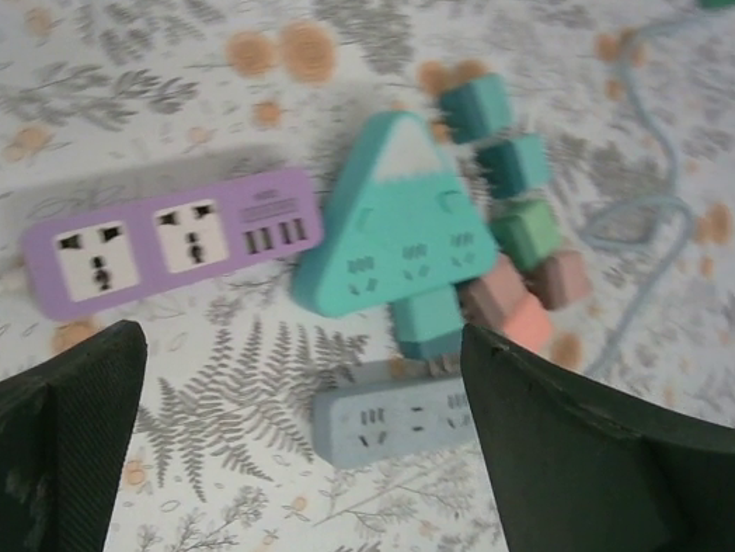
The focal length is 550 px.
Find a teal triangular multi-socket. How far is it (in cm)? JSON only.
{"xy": [400, 228], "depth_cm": 34.5}
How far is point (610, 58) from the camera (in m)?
0.510
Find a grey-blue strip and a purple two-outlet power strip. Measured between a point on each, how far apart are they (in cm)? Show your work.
Grey-blue strip: at (393, 417), depth ~ 34.9 cm
Purple two-outlet power strip: at (169, 242), depth ~ 28.6 cm
Difference across the image ~ 16.8 cm
Depth difference = 34.9 - 28.6 = 6.3 cm
Distance = sqrt(difference across the image**2 + depth difference**2) = sqrt(16.8**2 + 6.3**2) = 17.9 cm
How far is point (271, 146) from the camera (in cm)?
34.8
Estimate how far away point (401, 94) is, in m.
0.397
